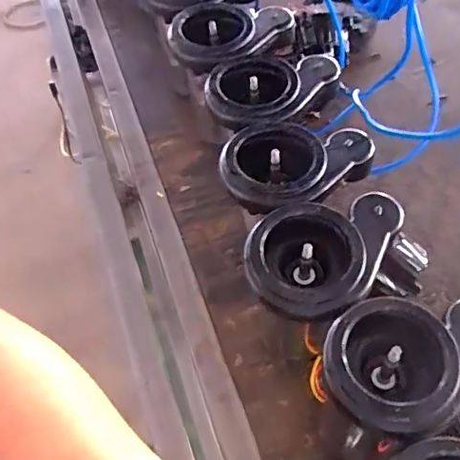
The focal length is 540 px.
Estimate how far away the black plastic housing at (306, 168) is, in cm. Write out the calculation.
Edge pixels: (221, 178), (373, 143)
True size ≈ 17.8 cm
Size in pixels = sqrt((373 - 221)^2 + (178 - 143)^2) = 156 px
Distance = focal length * true size / size in pixels = 540 * 17.8 / 156 = 61.6 cm
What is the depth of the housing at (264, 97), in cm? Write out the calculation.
Edge pixels: (204, 96), (341, 75)
True size ≈ 17.1 cm
Size in pixels = sqrt((341 - 204)^2 + (96 - 75)^2) = 139 px
Distance = focal length * true size / size in pixels = 540 * 17.1 / 139 = 66.4 cm
